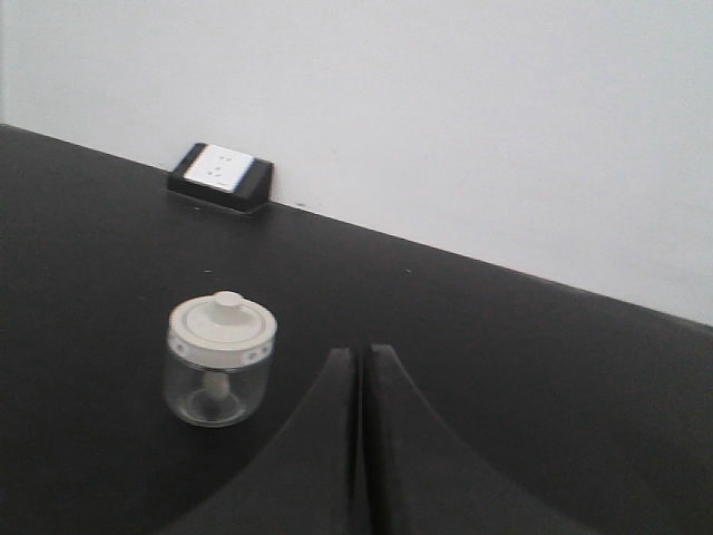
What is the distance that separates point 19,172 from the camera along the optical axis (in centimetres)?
86.5

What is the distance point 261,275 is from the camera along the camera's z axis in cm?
69.9

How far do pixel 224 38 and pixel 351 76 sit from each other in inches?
8.73

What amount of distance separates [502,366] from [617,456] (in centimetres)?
14.4

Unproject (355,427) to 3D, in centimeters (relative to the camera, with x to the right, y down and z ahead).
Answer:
(0.0, 3.0, 9.4)

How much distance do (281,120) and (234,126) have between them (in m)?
0.089

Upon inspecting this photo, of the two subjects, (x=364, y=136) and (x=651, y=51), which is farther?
(x=364, y=136)

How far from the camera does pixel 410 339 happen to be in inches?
24.74

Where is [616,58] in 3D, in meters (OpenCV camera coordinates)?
(0.352, -0.259, 0.749)

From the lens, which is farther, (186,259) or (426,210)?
(426,210)

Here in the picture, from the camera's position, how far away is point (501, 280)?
83.9cm

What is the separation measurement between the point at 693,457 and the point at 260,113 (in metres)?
0.757

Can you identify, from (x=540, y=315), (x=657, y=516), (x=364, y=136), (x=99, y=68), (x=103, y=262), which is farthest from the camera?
(x=99, y=68)

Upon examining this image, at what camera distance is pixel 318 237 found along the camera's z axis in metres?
0.850

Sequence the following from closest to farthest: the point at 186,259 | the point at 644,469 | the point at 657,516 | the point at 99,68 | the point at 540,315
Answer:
the point at 657,516, the point at 644,469, the point at 186,259, the point at 540,315, the point at 99,68

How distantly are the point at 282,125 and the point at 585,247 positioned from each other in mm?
522

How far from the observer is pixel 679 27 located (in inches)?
28.27

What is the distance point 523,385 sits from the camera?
1.930 ft

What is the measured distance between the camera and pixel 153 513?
0.361 meters

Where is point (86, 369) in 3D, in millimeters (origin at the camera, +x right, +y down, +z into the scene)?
(-232, 103, 479)

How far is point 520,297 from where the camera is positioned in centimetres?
79.6

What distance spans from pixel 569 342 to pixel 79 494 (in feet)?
1.851
